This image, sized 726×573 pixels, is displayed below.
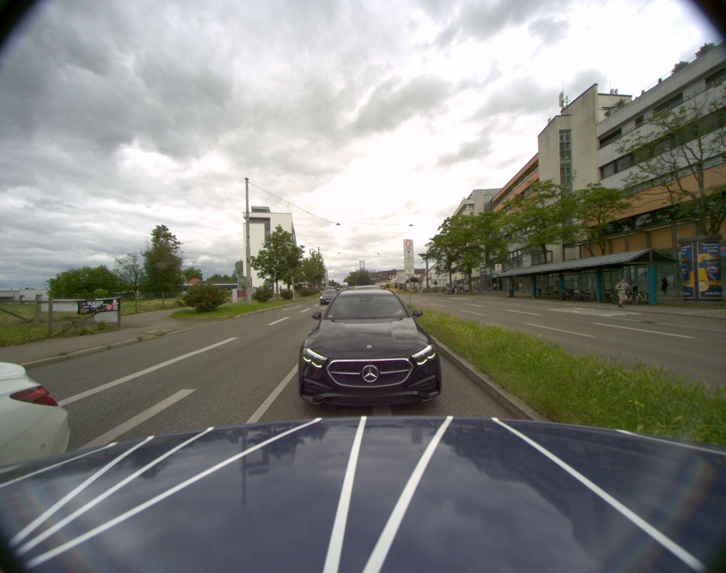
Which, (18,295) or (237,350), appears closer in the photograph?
(237,350)

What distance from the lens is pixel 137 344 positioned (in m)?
8.19

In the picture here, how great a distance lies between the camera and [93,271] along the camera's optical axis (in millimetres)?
37921

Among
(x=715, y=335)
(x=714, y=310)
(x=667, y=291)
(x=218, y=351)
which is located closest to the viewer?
(x=218, y=351)

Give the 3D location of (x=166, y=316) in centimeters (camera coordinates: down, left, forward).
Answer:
(173, 1250, 1607)

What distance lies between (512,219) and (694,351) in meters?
26.5

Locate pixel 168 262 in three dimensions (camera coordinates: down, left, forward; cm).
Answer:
(-513, 3683, 4785)

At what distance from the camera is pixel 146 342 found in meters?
8.60

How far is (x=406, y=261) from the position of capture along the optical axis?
14.3 meters

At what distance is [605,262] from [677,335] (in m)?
12.2

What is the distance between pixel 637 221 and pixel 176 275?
69.0 meters

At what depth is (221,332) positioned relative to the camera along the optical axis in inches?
413

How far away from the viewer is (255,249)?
2903 inches

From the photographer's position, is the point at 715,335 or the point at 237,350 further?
the point at 715,335

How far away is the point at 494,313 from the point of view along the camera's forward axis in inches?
605

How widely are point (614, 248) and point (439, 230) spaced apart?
68.6ft

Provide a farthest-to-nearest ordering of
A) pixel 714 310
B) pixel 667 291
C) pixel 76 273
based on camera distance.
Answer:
pixel 76 273 > pixel 667 291 > pixel 714 310

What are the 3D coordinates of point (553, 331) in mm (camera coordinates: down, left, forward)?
(1583, -7018, 9471)

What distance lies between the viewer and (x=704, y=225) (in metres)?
17.2

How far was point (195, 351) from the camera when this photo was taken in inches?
287

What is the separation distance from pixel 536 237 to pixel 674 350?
22029 millimetres

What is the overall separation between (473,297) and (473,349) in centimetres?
3084
